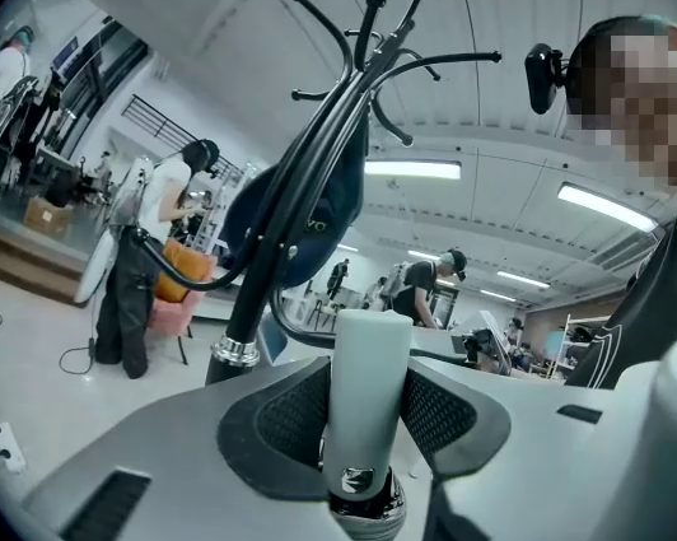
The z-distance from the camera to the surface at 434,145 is 1.7 m.
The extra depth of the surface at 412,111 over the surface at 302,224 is 1.2 m.
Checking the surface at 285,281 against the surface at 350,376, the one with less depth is the surface at 350,376.
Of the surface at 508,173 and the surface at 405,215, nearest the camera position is the surface at 508,173.
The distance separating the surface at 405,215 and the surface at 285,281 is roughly 3.5 m.
